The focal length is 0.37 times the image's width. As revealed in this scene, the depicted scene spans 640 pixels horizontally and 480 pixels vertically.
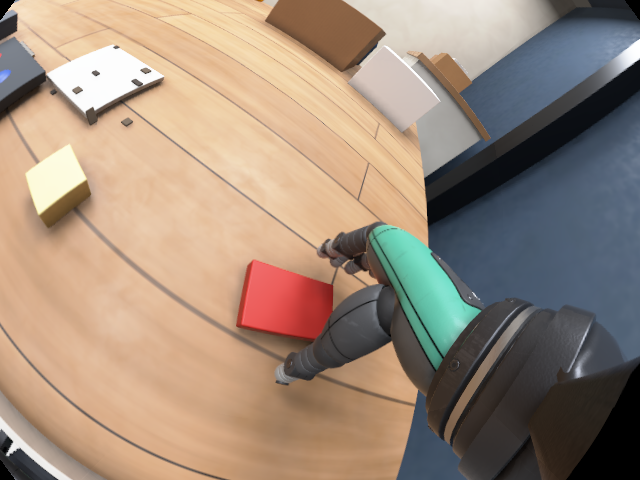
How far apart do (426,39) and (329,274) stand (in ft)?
12.020

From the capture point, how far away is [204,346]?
15.8 centimetres

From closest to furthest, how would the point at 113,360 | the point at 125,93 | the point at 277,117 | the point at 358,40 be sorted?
the point at 113,360 → the point at 125,93 → the point at 277,117 → the point at 358,40

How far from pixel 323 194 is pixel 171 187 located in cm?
19.7

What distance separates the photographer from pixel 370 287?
102 millimetres

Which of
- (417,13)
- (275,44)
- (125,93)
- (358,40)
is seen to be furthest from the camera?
(417,13)

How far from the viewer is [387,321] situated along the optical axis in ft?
0.296

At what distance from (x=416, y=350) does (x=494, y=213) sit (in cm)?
147.5

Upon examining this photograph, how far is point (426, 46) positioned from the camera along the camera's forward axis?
2214mm

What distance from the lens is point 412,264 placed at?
0.095m

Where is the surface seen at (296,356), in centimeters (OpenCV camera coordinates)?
(-1.5, 7.2, 13.2)

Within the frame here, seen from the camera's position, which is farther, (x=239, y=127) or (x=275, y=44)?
(x=275, y=44)

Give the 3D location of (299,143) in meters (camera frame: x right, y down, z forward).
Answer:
(-0.032, -0.149, 0.339)

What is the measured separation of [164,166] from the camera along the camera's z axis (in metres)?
0.195

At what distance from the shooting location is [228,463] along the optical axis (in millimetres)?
118

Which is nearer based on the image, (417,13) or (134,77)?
(134,77)

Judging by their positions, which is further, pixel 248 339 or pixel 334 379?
pixel 334 379

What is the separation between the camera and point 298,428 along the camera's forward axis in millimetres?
166

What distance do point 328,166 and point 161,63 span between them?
13.27 inches

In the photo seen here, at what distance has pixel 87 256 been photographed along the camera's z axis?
12.2cm

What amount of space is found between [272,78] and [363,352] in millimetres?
489

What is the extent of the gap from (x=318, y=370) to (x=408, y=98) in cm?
77.4

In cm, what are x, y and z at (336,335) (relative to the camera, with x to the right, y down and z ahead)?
(0.8, 4.5, 10.3)
